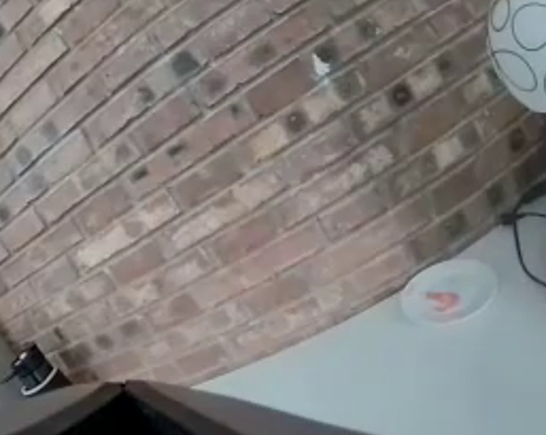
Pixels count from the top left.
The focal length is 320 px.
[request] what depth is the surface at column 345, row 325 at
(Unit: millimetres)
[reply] around 597 millimetres
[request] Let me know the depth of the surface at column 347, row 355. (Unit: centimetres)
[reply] around 52.8 centimetres
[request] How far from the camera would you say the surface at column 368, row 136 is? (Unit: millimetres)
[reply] around 544 millimetres
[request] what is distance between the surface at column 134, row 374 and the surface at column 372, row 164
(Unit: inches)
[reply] around 23.5 inches
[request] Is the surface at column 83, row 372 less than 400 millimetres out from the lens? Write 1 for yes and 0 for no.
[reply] 0
